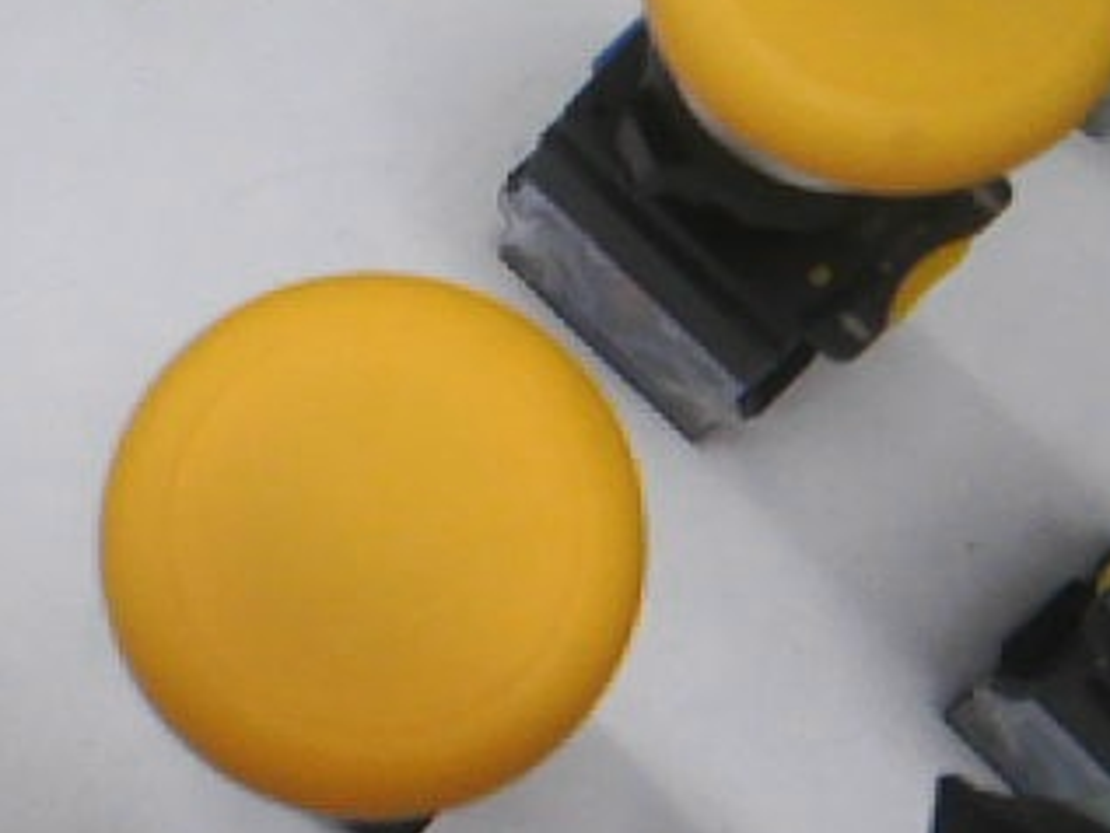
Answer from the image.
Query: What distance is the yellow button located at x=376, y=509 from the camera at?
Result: 12 cm
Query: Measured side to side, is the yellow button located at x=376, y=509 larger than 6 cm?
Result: no
